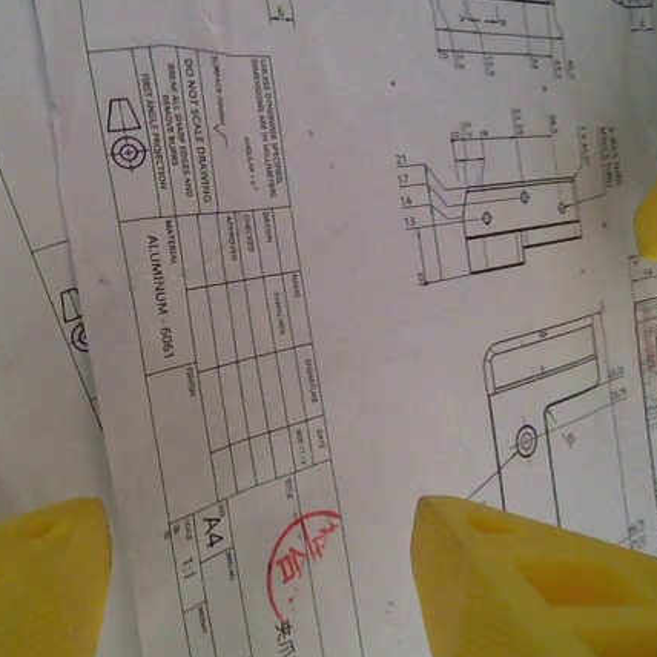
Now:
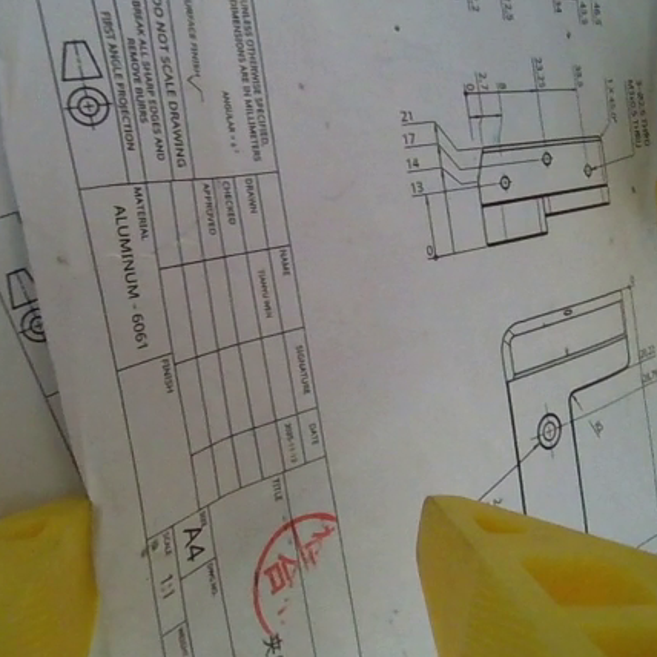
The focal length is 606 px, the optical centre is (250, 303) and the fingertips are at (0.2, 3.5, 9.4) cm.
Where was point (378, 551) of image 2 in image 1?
[376, 548]
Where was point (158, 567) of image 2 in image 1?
[180, 549]
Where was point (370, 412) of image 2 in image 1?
[370, 420]
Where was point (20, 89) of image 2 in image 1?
[73, 140]
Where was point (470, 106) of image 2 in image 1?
[456, 151]
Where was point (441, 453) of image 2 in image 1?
[431, 459]
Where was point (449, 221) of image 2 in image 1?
[437, 252]
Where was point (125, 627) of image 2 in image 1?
[149, 601]
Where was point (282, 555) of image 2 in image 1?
[293, 548]
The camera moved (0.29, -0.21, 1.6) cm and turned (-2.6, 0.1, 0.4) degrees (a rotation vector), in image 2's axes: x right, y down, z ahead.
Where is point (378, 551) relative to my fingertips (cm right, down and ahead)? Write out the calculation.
In image 1: (376, 548)
Lens distortion: small
Corrected for the turn = (376, 548) rotated by (2.6, -0.1, -0.4) degrees = (374, 516)
Shift in y = 516 - 551 = -35 px
Pixels from centre = 516 - 303 = 213 px
Depth = (focal length * move down - pixels from centre * move ahead) / shift = (606 * (-0.21) - 213 * 1.6) / (-35) = (-127.26 - 340.8) / (-35) = -468.06 / (-35) = 13.4 cm
Right of the camera = (x - centre x) * depth / focal length = (378 - 250) * 13.4 / 606 = 2.8 cm
Down from the camera = (y - centre y) * depth / focal length = (551 - 303) * 13.4 / 606 = 5.5 cm
Offset = (right, down, depth) - fingertips = (2.8, 5.5, 13.4) - (0.2, 3.5, 9.4) = (2.6, 2.0, 4.0) cm
Would closing now pinch that exact spot? no
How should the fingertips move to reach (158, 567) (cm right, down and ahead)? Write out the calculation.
In image 1: (180, 549)
Lens distortion: small
Corrected for the turn = (180, 549) rotated by (2.6, -0.1, -0.4) degrees = (182, 518)
Shift in y = 518 - 567 = -49 px
Pixels from centre = 518 - 303 = 215 px
Depth = (focal length * move down - pixels from centre * move ahead) / shift = (606 * (-0.21) - 215 * 1.6) / (-49) = (-127.26 - 344) / (-49) = -471.26 / (-49) = 9.6 cm
Right of the camera = (x - centre x) * depth / focal length = (158 - 250) * 9.6 / 606 = -1.5 cm
Down from the camera = (y - centre y) * depth / focal length = (567 - 303) * 9.6 / 606 = 4.2 cm
Offset = (right, down, depth) - fingertips = (-1.5, 4.2, 9.6) - (0.2, 3.5, 9.4) = (-1.7, 0.7, 0.2) cm
Would closing now pinch that exact spot? yes
